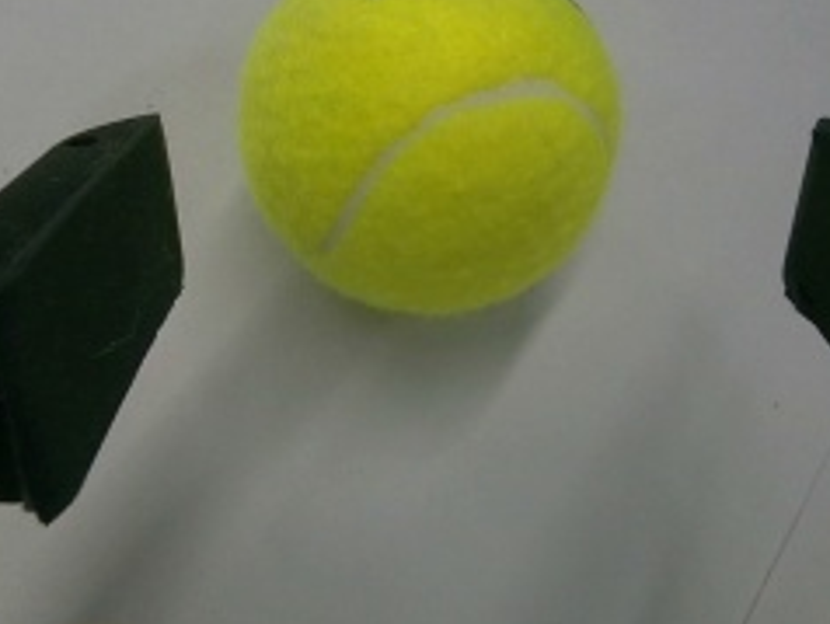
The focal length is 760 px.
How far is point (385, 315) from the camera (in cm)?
15.6
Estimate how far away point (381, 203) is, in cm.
11.1
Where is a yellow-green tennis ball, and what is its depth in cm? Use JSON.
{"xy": [434, 99], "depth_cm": 10.7}
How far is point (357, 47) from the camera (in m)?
0.109
